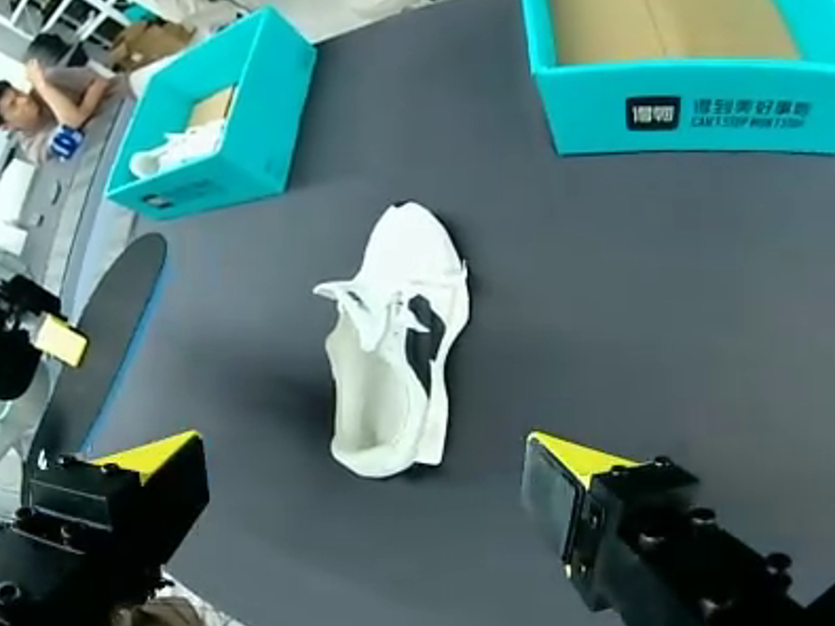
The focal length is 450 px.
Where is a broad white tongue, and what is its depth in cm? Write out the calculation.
Position in the image: (356, 299)
Opposite edges: (336, 281), (383, 335)
Span in pixels = sqrt((383 - 336)^2 + (335 - 281)^2) = 72 px
True span ≈ 6.3 cm
Depth = focal length * true span / span in pixels = 450 * 6.3 / 72 = 39.4 cm
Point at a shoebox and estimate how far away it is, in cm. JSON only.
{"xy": [683, 24], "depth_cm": 38.9}
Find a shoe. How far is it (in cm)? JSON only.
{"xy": [406, 303], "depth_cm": 41.8}
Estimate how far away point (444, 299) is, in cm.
44.6
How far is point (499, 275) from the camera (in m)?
0.46
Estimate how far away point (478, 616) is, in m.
0.35
